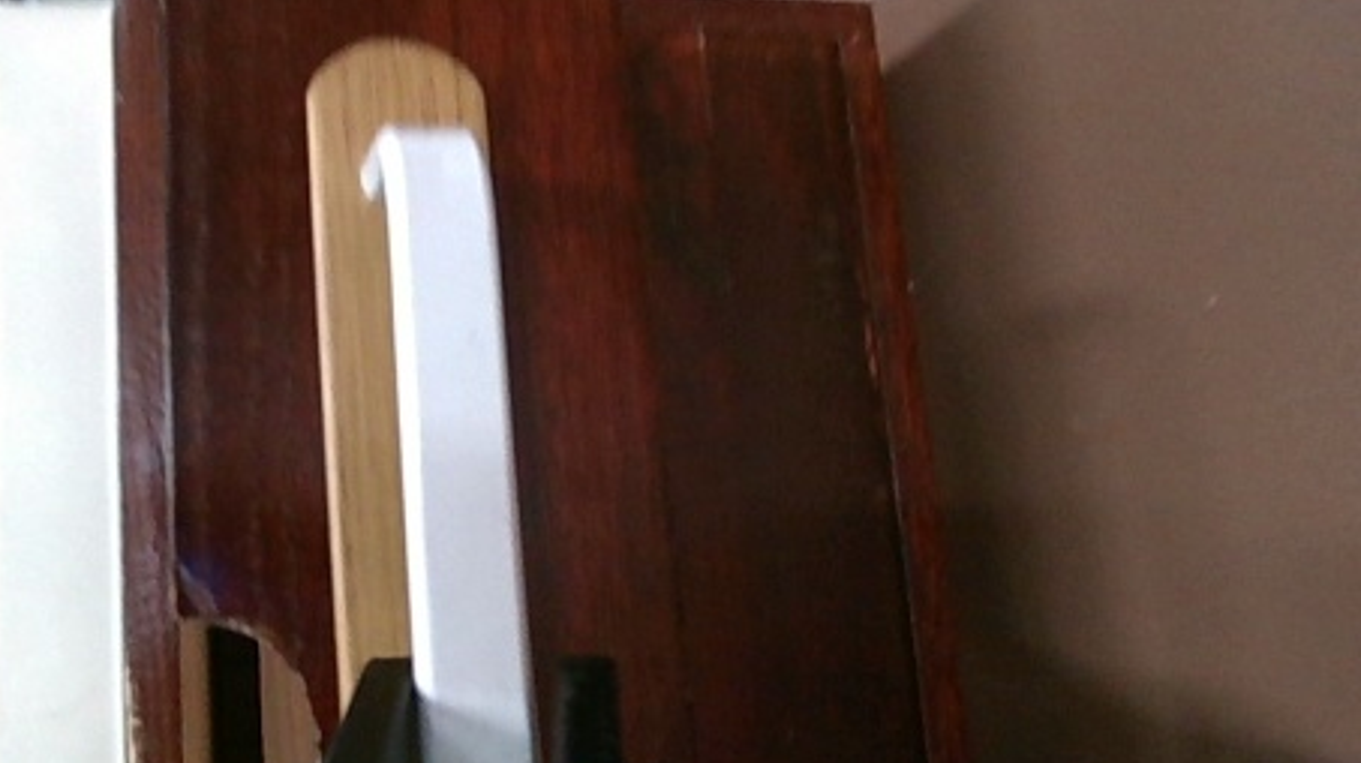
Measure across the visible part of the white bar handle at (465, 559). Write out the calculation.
Real span: about 1.4 cm
Edges: (409, 564), (519, 555)
Span in pixels = sqrt((519 - 409)^2 + (564 - 555)^2) = 110 px
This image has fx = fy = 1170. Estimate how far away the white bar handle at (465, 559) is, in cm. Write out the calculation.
Depth = focal length * real span / span in pixels = 1170 * 1.4 / 110 = 14.9 cm
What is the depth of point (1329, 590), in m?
0.193
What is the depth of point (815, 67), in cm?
32.2
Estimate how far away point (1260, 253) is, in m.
0.203
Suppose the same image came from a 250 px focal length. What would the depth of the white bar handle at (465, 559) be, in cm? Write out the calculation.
Depth = focal length * real span / span in pixels = 250 * 1.4 / 110 = 3.2 cm
